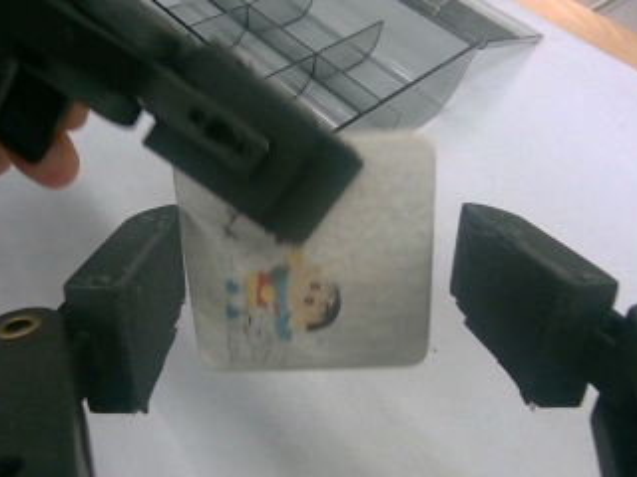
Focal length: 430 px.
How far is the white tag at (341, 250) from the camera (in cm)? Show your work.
Actual span ≈ 5.6 cm
Edge pixels: (186, 257), (431, 247)
Span in pixels = sqrt((431 - 186)^2 + (257 - 247)^2) = 245 px
Distance from the camera = focal length * actual span / span in pixels = 430 * 5.6 / 245 = 9.8 cm
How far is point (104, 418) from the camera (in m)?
0.152
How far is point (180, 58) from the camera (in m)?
0.081
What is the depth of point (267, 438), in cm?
15.4
